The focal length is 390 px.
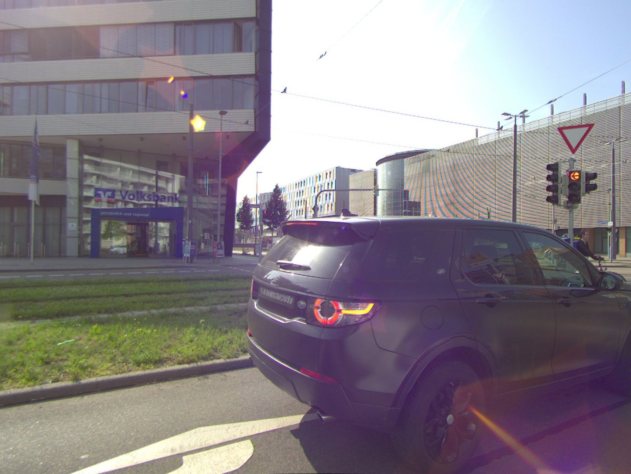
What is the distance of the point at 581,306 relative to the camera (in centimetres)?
327

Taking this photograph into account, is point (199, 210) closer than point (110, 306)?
No

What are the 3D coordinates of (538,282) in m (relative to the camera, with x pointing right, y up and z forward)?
(1.83, -0.36, 3.16)

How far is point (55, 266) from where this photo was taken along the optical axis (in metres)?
17.2

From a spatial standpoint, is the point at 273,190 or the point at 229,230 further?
the point at 273,190

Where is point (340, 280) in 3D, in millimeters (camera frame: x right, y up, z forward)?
(145, -239, 2225)

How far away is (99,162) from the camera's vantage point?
102ft

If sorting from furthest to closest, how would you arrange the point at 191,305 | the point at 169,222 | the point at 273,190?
the point at 273,190 > the point at 169,222 > the point at 191,305

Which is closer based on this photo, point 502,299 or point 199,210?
point 502,299

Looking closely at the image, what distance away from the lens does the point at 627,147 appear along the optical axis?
5608 cm

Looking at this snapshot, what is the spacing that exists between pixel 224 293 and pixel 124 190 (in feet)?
86.0

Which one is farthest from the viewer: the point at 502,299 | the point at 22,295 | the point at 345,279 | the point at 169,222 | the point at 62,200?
the point at 169,222

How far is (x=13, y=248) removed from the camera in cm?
2712

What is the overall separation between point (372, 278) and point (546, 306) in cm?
161

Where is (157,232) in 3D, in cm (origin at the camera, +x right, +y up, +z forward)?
(-1481, 43, 3673)

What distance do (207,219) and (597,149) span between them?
59.4 metres

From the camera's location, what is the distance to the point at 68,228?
2833cm

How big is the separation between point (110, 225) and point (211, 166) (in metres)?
10.5

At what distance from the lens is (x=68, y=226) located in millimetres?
28344

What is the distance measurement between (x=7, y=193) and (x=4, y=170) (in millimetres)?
2811

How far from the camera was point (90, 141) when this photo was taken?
2949 cm

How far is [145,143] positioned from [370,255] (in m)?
31.6

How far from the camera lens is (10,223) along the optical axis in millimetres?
30840
